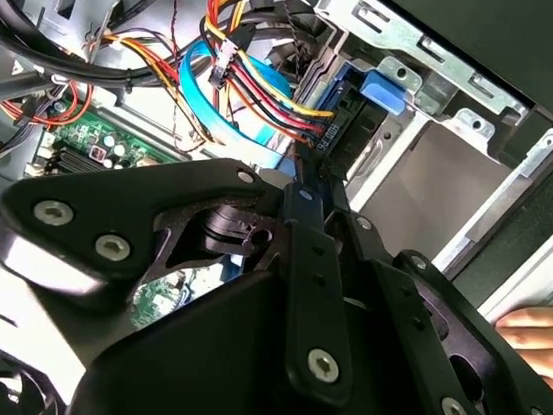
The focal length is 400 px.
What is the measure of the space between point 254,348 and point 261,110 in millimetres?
110

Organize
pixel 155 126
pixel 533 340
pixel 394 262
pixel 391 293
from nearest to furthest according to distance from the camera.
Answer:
pixel 391 293, pixel 394 262, pixel 155 126, pixel 533 340

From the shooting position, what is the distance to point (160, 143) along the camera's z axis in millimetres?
315

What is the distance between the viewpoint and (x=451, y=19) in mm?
121

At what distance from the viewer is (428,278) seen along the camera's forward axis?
4.44 inches

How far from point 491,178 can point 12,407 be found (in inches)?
15.01

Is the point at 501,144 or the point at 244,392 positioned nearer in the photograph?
the point at 244,392

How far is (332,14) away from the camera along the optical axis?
0.127 meters

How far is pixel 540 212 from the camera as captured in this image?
14.6 cm

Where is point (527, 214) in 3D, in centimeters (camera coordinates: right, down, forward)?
(9.5, 0.3, 14.7)

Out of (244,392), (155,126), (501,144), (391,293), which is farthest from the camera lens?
(155,126)

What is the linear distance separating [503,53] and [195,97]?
4.25 inches

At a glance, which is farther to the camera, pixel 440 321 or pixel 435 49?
pixel 435 49

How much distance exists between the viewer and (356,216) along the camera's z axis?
0.130 meters

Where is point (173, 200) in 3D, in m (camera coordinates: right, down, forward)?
(-0.023, -0.002, 0.089)

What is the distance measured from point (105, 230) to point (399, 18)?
0.360 feet

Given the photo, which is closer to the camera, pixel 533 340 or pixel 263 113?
pixel 263 113

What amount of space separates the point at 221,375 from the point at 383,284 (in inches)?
1.82

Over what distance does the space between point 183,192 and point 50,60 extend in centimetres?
16.9

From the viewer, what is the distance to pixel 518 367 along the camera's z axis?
0.089m

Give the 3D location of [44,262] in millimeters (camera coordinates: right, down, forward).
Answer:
(-38, 9, 65)

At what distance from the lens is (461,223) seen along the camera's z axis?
16.3cm

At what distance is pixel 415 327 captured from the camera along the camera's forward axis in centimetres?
8.4
